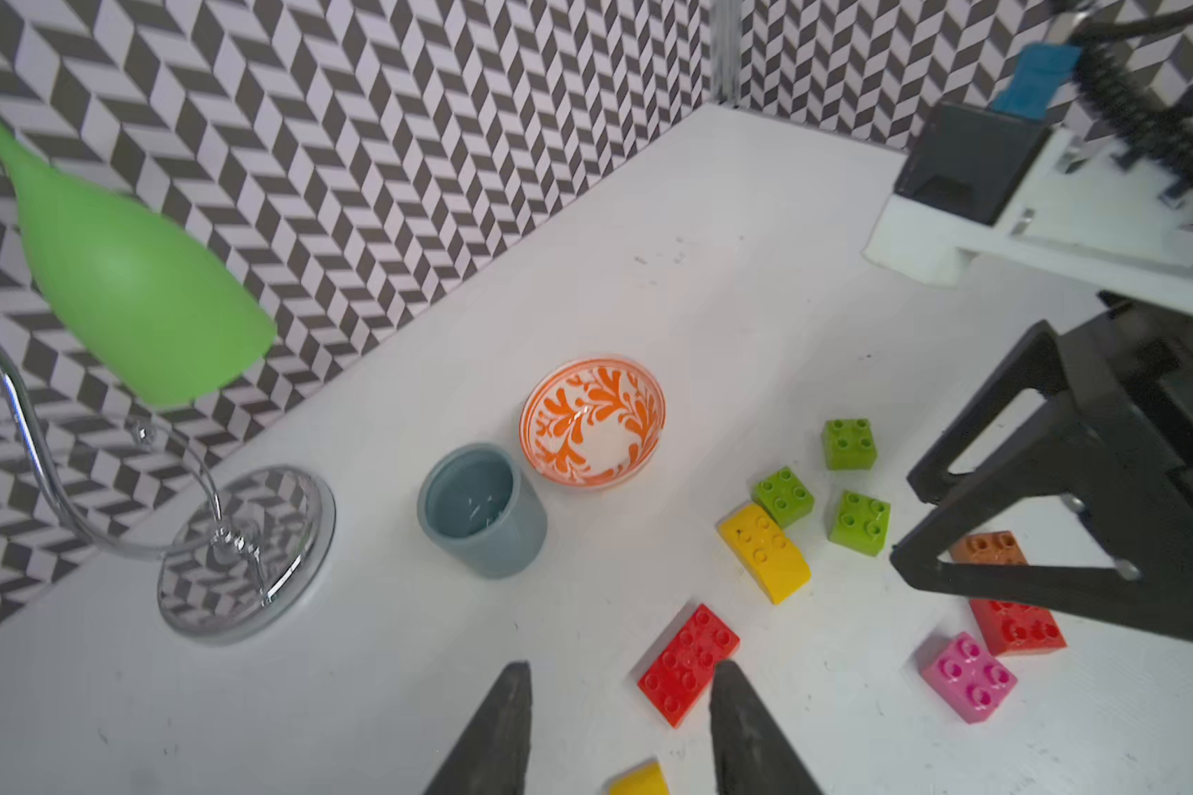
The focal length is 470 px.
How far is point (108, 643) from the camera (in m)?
0.407
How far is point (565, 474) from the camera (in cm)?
37.2
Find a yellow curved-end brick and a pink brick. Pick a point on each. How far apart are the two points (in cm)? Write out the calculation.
Yellow curved-end brick: pixel (772, 560), depth ≈ 31.8 cm
Pink brick: pixel (972, 682), depth ≈ 26.3 cm
Gap in the image plane ≈ 10.4 cm
Depth gap = 31.8 − 26.3 = 5.5 cm
Total distance = √(gap in the image plane² + depth gap²) = √(10.4² + 5.5²) = 11.8 cm
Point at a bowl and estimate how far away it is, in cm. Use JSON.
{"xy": [595, 411], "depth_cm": 41.3}
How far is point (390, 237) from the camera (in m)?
0.529
